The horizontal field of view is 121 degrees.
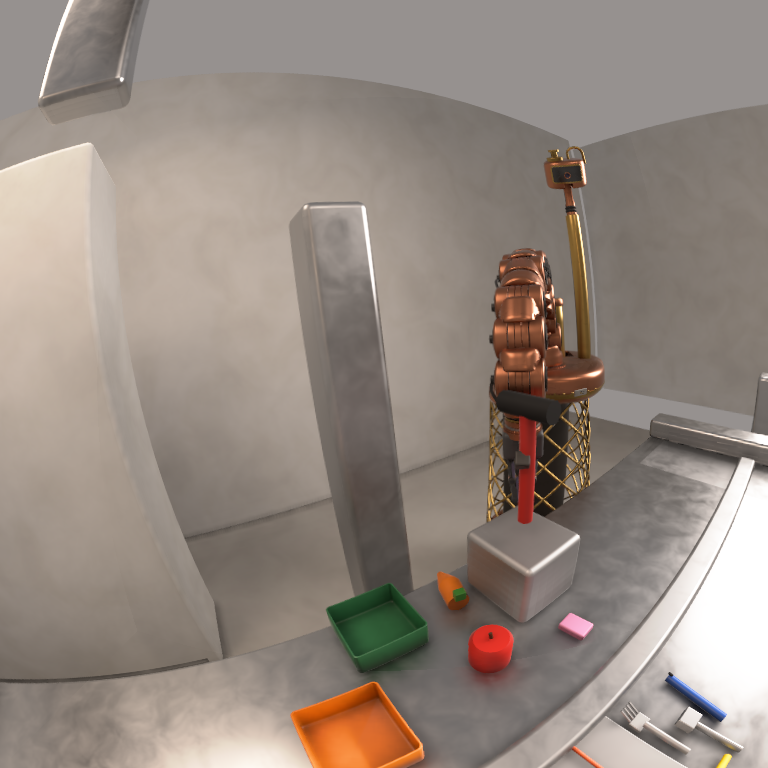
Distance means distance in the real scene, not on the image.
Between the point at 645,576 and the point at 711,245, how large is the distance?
3.664 meters

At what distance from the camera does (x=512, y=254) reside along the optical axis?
69.8 cm

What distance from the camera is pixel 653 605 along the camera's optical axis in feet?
1.419

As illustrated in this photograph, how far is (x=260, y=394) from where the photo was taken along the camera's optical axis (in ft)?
6.893

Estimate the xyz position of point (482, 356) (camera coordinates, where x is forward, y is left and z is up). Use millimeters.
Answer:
(2852, -791, 221)

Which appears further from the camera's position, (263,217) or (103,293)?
(263,217)

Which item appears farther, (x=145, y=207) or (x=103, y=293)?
(x=145, y=207)

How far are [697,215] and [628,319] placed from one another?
4.783 feet

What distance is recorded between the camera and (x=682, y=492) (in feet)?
2.329

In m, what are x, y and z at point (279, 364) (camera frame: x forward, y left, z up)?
(2.131, 0.628, 0.117)

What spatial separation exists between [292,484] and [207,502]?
0.571 m

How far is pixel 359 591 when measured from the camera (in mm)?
860

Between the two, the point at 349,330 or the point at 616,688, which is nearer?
the point at 616,688

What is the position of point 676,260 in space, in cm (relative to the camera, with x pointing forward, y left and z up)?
(274.3, -299.5, 126.4)

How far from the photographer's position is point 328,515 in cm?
218.7

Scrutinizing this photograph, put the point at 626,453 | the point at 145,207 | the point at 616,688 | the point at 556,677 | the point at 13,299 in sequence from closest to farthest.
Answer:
the point at 616,688 < the point at 556,677 < the point at 13,299 < the point at 145,207 < the point at 626,453

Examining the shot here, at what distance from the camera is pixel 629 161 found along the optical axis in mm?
2828

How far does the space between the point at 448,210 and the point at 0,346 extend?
276.0 centimetres

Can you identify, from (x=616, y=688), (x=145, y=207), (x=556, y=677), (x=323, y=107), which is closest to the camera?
(x=616, y=688)

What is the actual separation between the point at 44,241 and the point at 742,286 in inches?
181.37

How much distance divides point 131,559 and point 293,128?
2463 mm

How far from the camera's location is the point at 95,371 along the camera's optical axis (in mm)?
799

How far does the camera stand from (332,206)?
2.113ft
